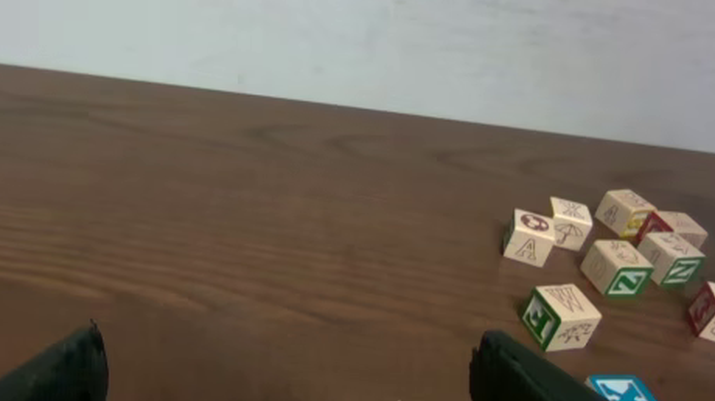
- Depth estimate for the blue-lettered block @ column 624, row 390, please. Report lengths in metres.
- 0.264 m
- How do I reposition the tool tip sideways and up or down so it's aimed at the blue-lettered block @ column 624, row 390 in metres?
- right by 0.176 m, down by 0.145 m
